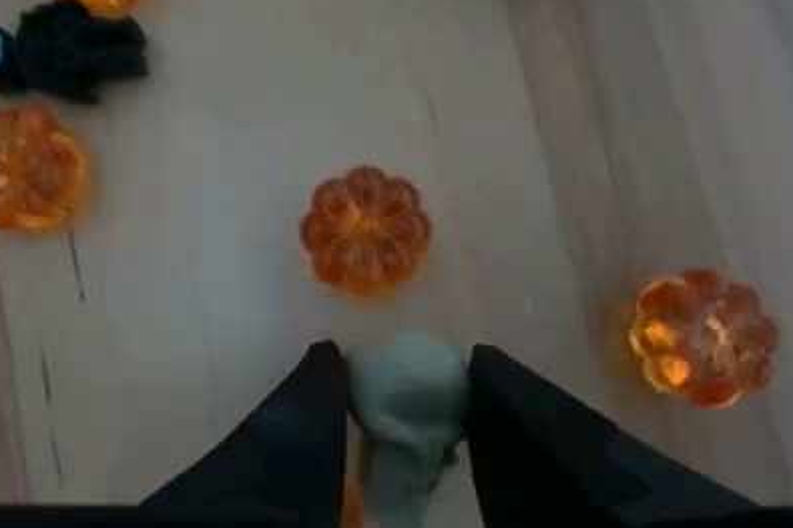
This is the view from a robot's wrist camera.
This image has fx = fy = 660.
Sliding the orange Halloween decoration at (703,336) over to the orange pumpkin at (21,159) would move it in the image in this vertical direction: up.
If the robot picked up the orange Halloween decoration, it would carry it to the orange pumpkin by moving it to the left in the frame.
